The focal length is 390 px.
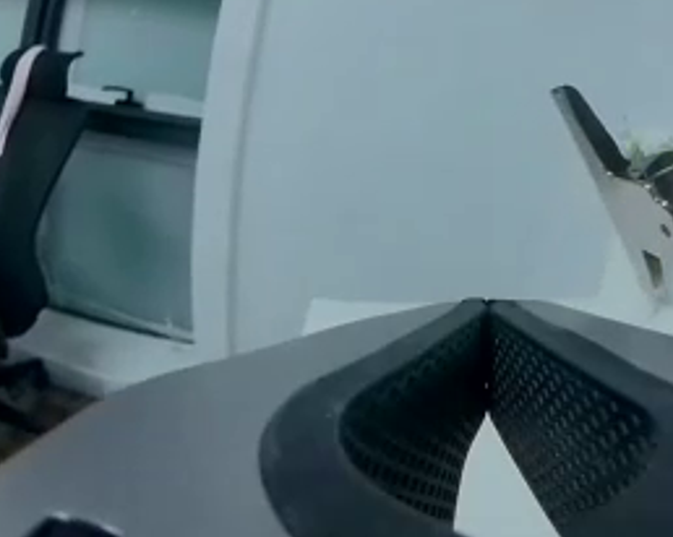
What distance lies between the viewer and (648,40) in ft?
1.77

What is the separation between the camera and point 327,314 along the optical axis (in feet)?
1.95

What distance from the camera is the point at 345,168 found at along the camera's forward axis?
1140mm

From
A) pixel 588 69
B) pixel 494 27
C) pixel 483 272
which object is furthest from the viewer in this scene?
pixel 483 272

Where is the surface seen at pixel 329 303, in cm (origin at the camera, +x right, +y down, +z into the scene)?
(-1.0, 5.1, 62.5)

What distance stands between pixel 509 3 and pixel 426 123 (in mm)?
464

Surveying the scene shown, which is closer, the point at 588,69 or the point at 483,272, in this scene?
the point at 588,69

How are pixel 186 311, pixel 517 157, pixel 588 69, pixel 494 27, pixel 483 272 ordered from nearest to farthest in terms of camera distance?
pixel 588 69 < pixel 494 27 < pixel 517 157 < pixel 483 272 < pixel 186 311

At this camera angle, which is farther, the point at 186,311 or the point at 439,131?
the point at 186,311

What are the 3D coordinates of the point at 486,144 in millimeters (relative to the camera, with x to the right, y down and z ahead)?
(433, -351, 1075)

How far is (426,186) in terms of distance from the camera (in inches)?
44.84

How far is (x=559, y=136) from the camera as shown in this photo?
1.02 meters

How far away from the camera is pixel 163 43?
1326 mm

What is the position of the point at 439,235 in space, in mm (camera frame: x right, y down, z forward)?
(304, -89, 1192)

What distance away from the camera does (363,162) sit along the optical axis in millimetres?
1130

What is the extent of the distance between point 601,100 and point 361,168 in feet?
2.29

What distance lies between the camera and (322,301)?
629 millimetres

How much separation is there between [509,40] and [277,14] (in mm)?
702

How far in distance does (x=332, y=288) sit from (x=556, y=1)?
1.15 metres

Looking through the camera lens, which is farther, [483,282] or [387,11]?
[483,282]

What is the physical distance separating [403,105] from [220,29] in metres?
0.56

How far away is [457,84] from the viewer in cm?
101.5

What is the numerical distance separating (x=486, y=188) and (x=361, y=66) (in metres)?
0.53
